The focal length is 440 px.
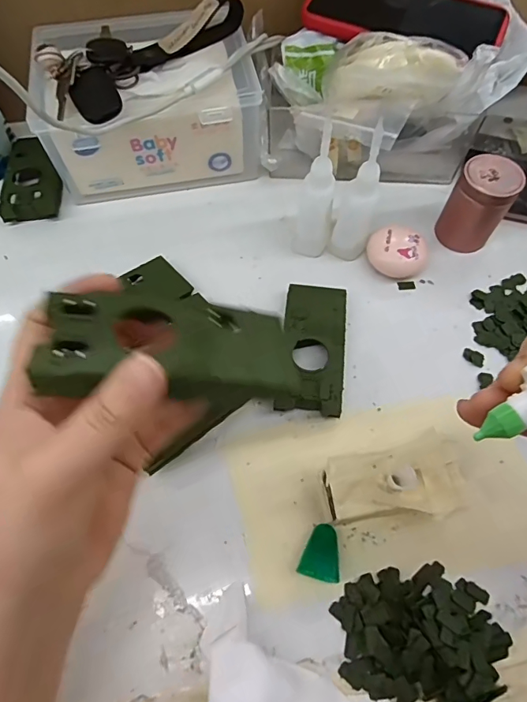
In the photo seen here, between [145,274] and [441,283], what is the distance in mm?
242

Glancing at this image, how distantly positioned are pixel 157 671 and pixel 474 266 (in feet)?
1.21

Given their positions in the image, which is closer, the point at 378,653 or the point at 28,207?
the point at 378,653

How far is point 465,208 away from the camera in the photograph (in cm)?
35.0

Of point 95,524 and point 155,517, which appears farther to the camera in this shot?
point 155,517

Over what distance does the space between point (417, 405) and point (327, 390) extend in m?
0.07

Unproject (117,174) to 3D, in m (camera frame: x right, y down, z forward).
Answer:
(-0.128, -0.155, 0.387)

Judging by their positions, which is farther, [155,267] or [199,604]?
[155,267]

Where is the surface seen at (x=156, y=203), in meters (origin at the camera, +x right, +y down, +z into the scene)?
(-0.102, -0.142, 0.422)

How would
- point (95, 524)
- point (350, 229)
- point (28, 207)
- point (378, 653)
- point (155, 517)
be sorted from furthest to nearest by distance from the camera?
point (28, 207), point (350, 229), point (155, 517), point (378, 653), point (95, 524)

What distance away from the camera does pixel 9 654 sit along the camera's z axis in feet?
0.56

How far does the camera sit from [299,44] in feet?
1.27

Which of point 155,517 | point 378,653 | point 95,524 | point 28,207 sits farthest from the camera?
point 28,207

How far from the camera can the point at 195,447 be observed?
31.1 centimetres

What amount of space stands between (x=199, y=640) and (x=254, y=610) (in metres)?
0.04

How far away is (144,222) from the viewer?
1.372 ft

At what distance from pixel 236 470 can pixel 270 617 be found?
88 millimetres

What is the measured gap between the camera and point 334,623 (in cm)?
25.5

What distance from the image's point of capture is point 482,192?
32.7 centimetres

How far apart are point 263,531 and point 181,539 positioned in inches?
2.04

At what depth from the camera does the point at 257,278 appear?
14.44 inches

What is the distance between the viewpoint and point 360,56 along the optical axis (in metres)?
0.34

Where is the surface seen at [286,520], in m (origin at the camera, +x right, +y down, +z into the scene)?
(0.015, 0.108, 0.281)
